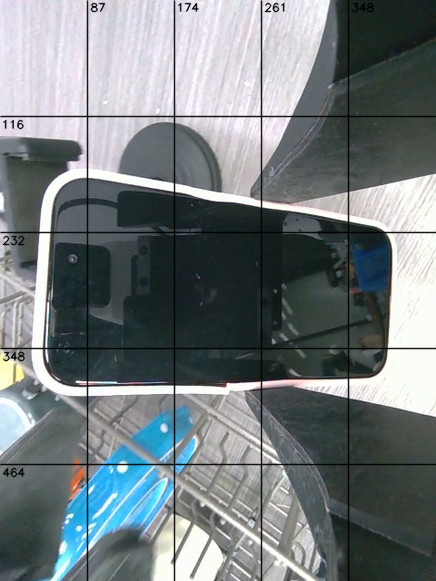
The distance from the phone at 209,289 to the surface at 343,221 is 6.9 centimetres.
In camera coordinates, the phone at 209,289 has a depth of 13.5 centimetres.
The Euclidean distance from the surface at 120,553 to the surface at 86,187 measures 10.4 centimetres.
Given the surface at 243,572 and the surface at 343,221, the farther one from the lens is the surface at 243,572.
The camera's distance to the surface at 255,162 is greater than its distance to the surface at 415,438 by 21.2 centimetres.
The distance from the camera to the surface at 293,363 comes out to 14.8 centimetres.
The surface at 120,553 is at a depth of 7.9 centimetres.
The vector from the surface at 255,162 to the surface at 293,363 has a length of 21.3 centimetres.
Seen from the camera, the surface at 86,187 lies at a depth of 11.9 centimetres.
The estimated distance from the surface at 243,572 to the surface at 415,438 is 45.3 centimetres.
